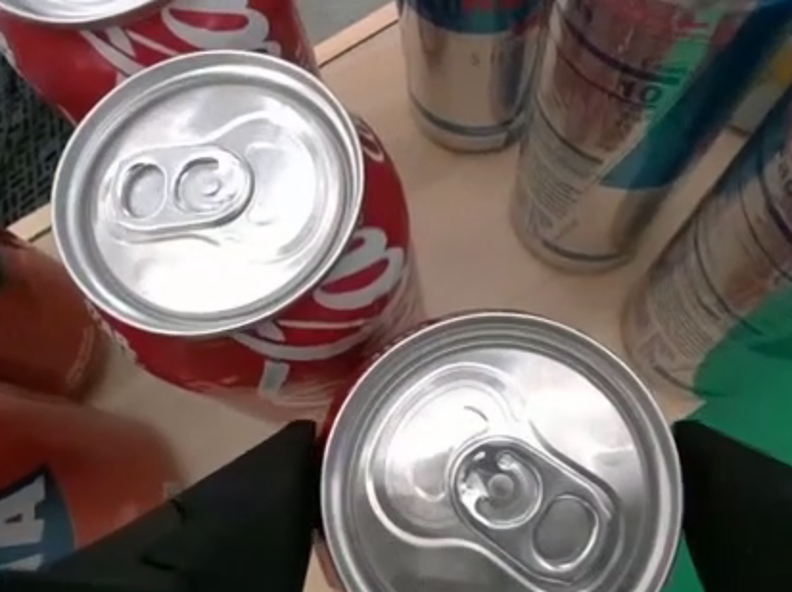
1. Moving a pointer leftward across the image, is the red cola can at (x=231, y=209) reached after the red Coca-Cola can at (x=77, y=41)?
no
2. Compared with the red Coca-Cola can at (x=77, y=41), which side edge of the frame is the red cola can at (x=231, y=209) closer to, right or left?
right
